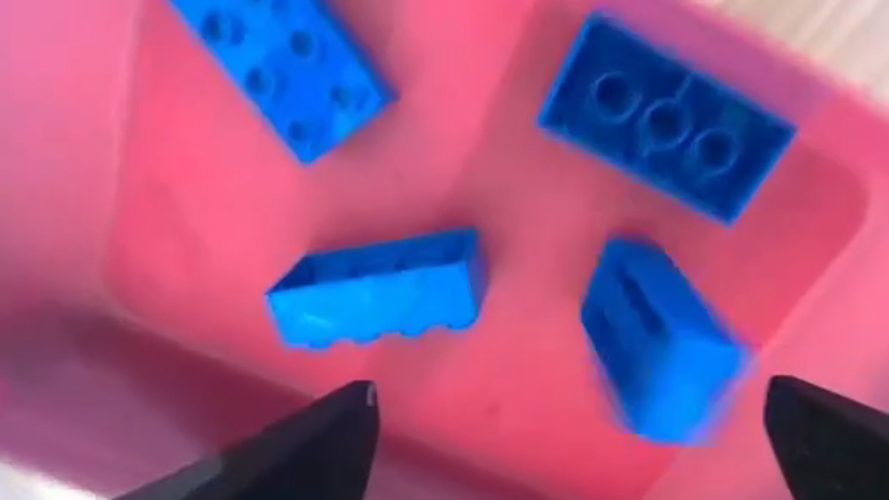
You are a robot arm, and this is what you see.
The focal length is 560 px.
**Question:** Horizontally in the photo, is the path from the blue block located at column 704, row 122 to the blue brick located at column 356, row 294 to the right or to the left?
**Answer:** left

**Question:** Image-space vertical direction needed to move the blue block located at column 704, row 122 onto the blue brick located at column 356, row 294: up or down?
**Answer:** down

